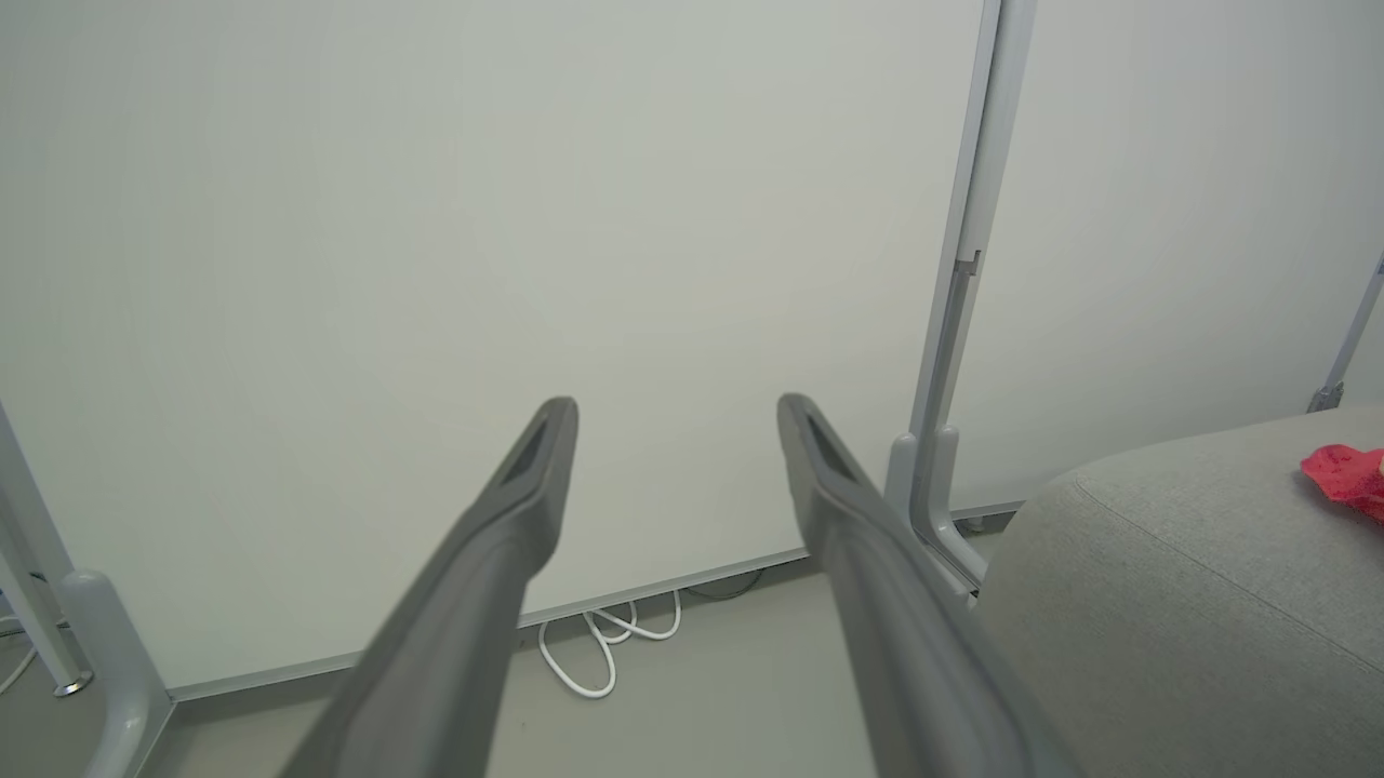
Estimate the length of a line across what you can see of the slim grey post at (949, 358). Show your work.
Actual size: about 69.6 cm
Edge pixels: (933, 546), (978, 44)
Apparent size = sqrt((978 - 933)^2 + (546 - 44)^2) = 504 px
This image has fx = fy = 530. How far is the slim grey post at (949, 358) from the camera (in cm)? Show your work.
Distance = focal length * actual size / apparent size = 530 * 69.6 / 504 = 73.2 cm
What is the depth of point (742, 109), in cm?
53.7
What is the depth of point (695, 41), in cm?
50.1
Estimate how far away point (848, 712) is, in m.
0.62
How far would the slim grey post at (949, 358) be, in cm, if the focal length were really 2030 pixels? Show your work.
Distance = focal length * actual size / apparent size = 2030 * 69.6 / 504 = 280.3 cm
